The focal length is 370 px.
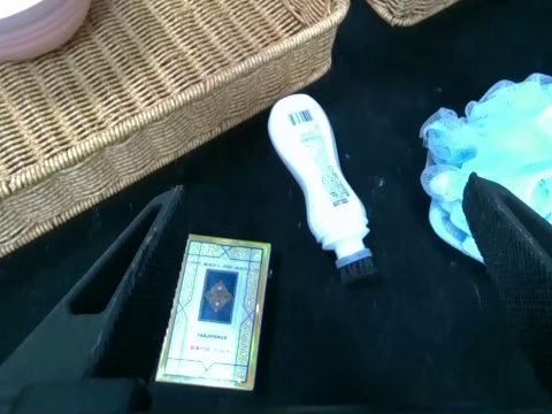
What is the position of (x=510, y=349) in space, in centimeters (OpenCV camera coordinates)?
(17.2, 10.5, 26.2)

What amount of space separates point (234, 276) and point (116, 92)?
184 mm

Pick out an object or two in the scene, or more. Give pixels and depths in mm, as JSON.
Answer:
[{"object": "small card box", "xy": [217, 308], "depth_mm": 249}, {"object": "pale blue bath pouf", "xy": [545, 161], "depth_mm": 210}, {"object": "white brush", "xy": [321, 184], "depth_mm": 266}]

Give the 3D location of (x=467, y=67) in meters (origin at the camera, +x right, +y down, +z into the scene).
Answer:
(0.189, -0.138, 0.353)

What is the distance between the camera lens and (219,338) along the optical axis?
24.3 cm

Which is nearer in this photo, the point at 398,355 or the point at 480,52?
the point at 398,355

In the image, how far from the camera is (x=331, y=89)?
1.103ft

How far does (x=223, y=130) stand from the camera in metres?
0.314

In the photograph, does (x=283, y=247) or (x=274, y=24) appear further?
(x=274, y=24)

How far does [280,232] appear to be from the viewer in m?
0.288

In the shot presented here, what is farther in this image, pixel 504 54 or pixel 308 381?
pixel 504 54

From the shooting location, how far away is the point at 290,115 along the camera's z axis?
0.284 meters

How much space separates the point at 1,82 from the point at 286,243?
0.264 m

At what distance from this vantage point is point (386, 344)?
26.1 cm

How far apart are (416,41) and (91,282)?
378 millimetres

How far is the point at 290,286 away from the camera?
27.4 cm

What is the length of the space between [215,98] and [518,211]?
22.2 cm

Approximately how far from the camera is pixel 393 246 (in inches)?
11.32
